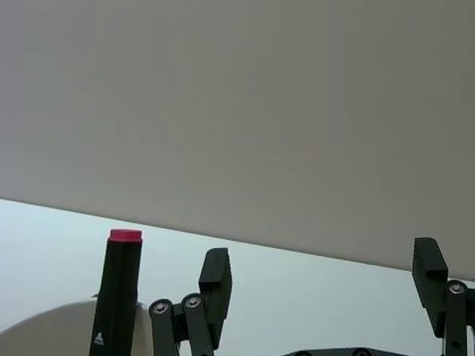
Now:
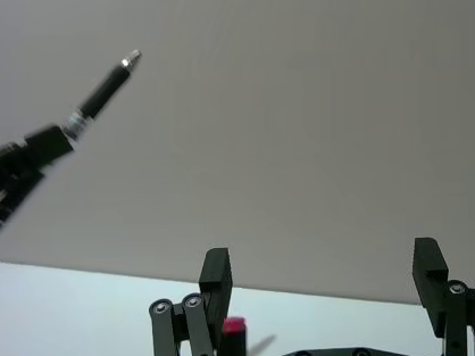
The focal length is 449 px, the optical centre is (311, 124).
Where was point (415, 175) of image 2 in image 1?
[333, 125]
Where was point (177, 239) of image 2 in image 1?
[72, 165]
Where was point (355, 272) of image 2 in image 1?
[259, 216]
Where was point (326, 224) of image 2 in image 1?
[237, 165]
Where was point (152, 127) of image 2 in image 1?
[58, 38]
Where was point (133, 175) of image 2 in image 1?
[28, 89]
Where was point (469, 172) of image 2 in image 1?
[386, 128]
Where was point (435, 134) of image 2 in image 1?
[360, 87]
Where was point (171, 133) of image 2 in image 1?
[79, 47]
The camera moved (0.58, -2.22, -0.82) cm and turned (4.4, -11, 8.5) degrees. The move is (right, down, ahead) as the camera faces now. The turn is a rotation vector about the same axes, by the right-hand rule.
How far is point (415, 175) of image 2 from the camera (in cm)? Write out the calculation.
Match in image 1: (333, 125)
Lens distortion: small
Corrected for the turn = (333, 125) rotated by (-4.4, 11, -8.5) degrees = (424, 150)
Disparity in y = 150 − 175 = -25 px
Pixels from centre = 150 − 124 = 26 px
Depth = (focal length × move down − pixels from centre × move ahead) / disparity = (449 × (-2.22) − 26 × (-0.82)) / (-25) = (-996.78 − (-21.32)) / (-25) = -975.46 / (-25) = 39.0 cm
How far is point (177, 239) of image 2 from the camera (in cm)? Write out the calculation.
Match in image 1: (72, 165)
Lens distortion: small
Corrected for the turn = (72, 165) rotated by (-4.4, 11, -8.5) degrees = (181, 222)
Disparity in y = 222 − 239 = -17 px
Pixels from centre = 222 − 124 = 98 px
Depth = (focal length × move down − pixels from centre × move ahead) / disparity = (449 × (-2.22) − 98 × (-0.82)) / (-17) = (-996.78 − (-80.36)) / (-17) = -916.42 / (-17) = 53.9 cm
